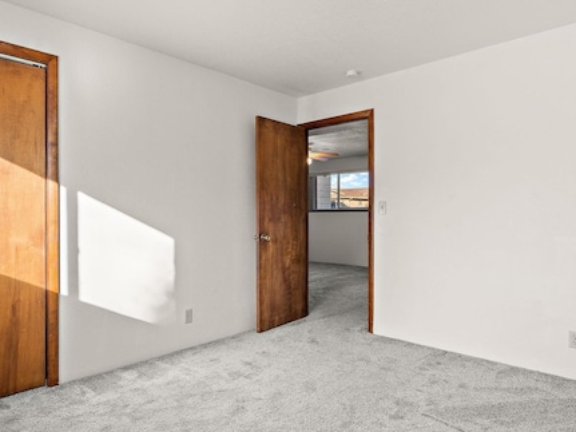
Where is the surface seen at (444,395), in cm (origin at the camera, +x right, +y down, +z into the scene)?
(100, 117, 274)

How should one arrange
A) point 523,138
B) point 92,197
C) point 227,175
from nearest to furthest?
point 92,197
point 523,138
point 227,175

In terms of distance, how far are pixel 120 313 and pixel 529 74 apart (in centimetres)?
362

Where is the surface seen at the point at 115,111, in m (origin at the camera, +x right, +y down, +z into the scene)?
(-1.33, -0.80, 2.98)

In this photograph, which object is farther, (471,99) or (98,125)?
(471,99)

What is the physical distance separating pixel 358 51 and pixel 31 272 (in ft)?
9.94

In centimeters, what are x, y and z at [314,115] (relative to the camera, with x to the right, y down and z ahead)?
(28, -114, 467)

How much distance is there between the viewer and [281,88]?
4.43m

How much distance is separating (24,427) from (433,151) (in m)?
3.68

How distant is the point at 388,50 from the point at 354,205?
6.32 metres

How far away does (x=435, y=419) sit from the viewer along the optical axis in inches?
94.7

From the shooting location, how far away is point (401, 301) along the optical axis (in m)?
3.96

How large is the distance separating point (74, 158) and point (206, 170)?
1237 mm

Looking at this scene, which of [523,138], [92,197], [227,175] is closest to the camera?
[92,197]

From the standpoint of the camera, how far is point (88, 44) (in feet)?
9.27

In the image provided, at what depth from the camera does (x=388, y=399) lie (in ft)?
8.68

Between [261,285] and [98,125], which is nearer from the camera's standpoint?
[98,125]

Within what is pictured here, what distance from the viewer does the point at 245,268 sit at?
409 cm

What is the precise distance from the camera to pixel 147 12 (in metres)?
2.62

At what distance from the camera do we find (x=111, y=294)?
2.92m

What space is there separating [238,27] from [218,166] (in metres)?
1.32

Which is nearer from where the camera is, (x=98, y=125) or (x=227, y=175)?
(x=98, y=125)

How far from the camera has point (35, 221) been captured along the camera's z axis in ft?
8.38
